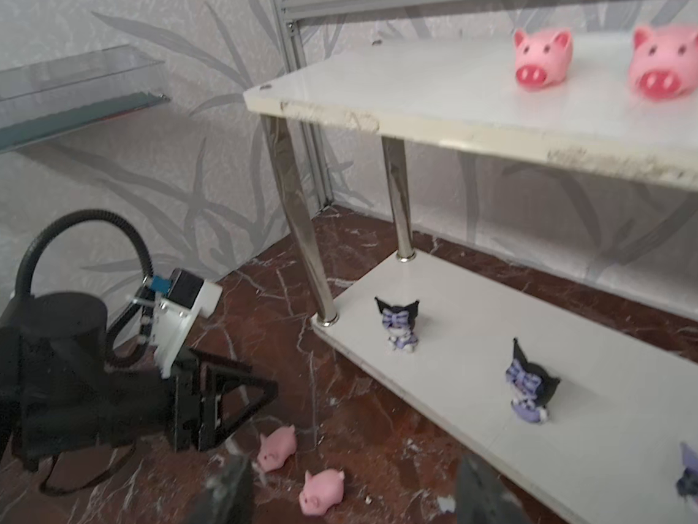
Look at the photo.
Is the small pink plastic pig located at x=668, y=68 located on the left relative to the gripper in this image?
no
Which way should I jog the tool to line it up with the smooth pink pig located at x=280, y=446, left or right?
left
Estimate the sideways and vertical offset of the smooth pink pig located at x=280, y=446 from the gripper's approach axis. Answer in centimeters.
left: 7.1 centimeters, down: 31.4 centimeters
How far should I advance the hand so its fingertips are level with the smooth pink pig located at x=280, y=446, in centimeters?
25.2 centimeters
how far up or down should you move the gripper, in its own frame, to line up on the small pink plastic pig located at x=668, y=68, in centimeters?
up: 6.6 centimeters
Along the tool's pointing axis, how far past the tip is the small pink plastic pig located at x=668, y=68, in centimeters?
14.5 centimeters
